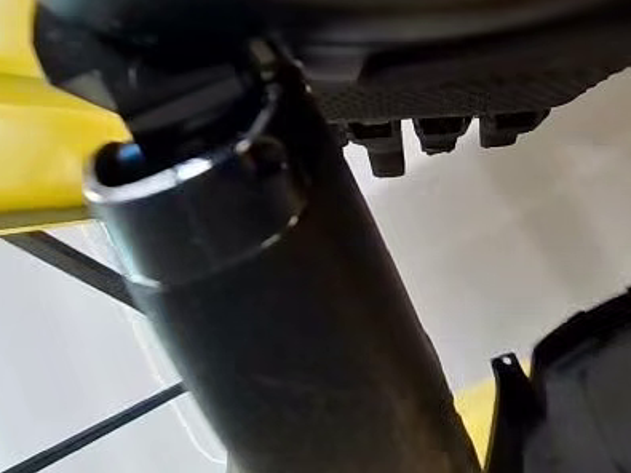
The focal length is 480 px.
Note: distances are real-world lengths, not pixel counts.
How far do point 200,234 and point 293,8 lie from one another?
1.09 inches

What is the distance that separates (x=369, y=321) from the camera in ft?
0.22

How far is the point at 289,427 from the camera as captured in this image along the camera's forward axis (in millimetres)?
71

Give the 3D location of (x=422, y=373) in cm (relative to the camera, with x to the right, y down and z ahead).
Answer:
(1.7, 2.2, 7.6)

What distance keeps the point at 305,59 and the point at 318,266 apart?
0.03 meters

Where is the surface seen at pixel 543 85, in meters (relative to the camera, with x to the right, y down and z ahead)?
(0.033, -0.022, 0.065)

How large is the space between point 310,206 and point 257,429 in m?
0.03

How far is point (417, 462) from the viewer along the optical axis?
77 mm

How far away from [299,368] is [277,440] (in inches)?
0.51

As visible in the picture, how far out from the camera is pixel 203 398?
0.07 metres

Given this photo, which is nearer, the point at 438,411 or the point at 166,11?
the point at 166,11

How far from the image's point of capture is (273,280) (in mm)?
62

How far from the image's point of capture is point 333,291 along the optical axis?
0.212ft

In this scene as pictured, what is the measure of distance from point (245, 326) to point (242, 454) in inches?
0.89

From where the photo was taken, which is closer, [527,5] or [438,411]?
[527,5]

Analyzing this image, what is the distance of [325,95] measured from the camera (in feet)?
0.23

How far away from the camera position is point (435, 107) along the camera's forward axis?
0.07 metres

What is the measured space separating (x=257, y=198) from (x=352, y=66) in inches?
0.86

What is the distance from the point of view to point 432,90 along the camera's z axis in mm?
68

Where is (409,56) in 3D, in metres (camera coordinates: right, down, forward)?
(0.012, -0.023, 0.061)
